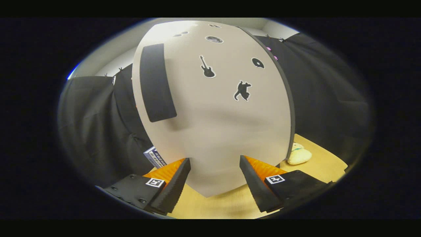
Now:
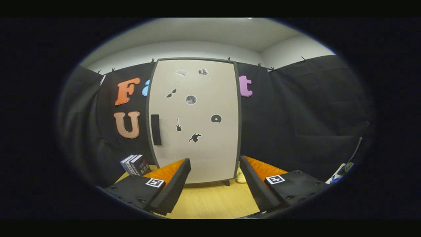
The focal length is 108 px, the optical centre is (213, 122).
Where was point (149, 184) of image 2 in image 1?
on the gripper
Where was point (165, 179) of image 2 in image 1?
on the gripper
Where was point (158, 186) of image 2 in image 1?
on the gripper
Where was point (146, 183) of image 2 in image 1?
on the gripper
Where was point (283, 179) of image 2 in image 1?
on the gripper
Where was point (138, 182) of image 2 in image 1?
on the gripper
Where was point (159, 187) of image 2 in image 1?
on the gripper
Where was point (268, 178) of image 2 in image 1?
on the gripper
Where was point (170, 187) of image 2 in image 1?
on the gripper
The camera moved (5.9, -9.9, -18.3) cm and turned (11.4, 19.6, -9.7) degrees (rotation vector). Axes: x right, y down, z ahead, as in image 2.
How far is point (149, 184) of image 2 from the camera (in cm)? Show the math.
Same point in image 1: it moves with the camera, so can't triangulate
Estimated depth ≈ 6.5 cm
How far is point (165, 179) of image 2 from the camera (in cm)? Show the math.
Same point in image 1: it moves with the camera, so can't triangulate
Estimated depth ≈ 8.4 cm
